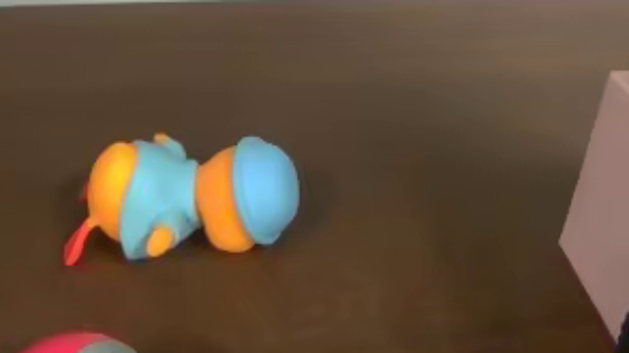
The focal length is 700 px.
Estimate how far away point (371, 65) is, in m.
0.525
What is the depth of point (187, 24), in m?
0.583
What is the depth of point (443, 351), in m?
0.301
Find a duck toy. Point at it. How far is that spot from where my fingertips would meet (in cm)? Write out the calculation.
Where the fingertips would meet: pixel (283, 350), depth ≈ 9.5 cm
Duck toy: pixel (157, 195), depth ≈ 33.4 cm
Ahead = object depth − fingertip depth = 33.4 − 9.5 = 23.9 cm
Right of the fingertips ≈ -6.3 cm
Down from the fingertips ≈ 1.0 cm
Distance = √(ahead² + right² + down²) = √(23.9² + (-6.3)² + 1.0²) = 24.7 cm
